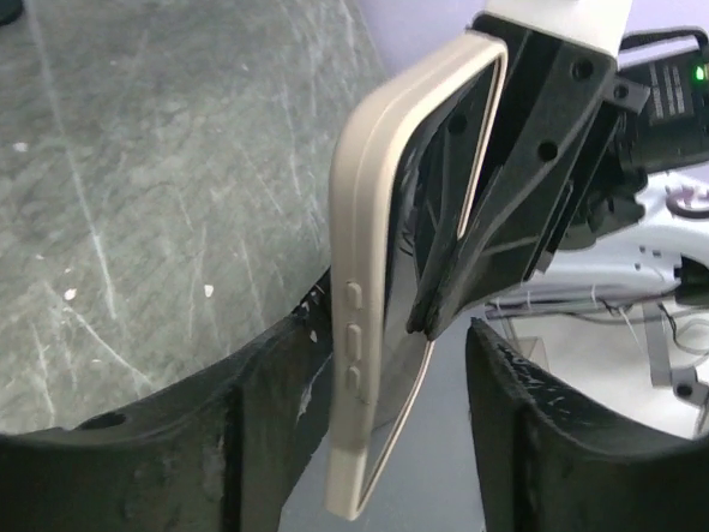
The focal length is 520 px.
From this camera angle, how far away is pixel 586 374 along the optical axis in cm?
95.0

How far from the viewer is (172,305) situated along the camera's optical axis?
40.8 cm

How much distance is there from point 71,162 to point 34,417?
0.162 m

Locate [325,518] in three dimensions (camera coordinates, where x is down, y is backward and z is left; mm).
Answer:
(243, -503, 27)

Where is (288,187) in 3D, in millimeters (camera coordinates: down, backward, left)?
(-78, -527, 64)

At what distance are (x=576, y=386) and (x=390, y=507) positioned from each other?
1.788 ft

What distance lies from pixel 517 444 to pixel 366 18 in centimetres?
72.0

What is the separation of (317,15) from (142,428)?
0.618m

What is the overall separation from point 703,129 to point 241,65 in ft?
1.307

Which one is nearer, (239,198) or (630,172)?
(630,172)

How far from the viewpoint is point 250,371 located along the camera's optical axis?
102 mm

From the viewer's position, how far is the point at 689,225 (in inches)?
14.67

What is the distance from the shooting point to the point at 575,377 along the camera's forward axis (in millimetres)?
966

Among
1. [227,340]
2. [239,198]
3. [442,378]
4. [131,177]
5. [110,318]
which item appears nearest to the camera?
[110,318]

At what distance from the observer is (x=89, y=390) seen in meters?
0.352

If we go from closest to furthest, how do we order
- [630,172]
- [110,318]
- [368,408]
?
[368,408] → [630,172] → [110,318]

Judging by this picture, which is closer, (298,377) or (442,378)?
(298,377)

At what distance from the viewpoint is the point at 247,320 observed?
18.27 inches

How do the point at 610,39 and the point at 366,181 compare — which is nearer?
the point at 366,181

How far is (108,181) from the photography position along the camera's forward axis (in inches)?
14.94

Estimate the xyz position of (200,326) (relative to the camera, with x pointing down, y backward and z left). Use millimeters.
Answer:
(48, -426, 121)

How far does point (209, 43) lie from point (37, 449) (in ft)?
1.592

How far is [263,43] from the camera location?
0.525m
